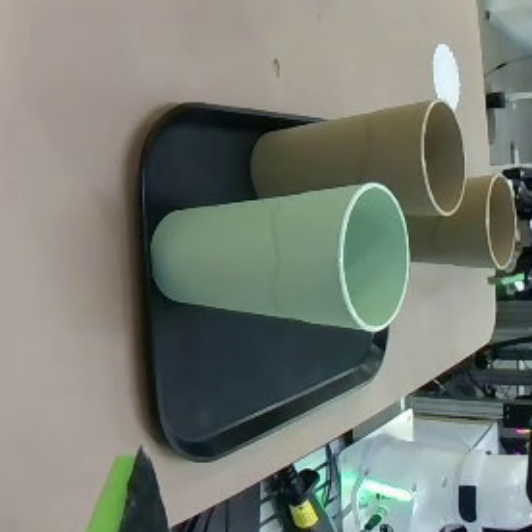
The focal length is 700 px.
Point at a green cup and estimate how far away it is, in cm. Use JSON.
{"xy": [278, 259], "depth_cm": 39.7}
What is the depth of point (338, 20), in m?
0.709
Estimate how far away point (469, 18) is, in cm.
105.8
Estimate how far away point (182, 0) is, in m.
0.507
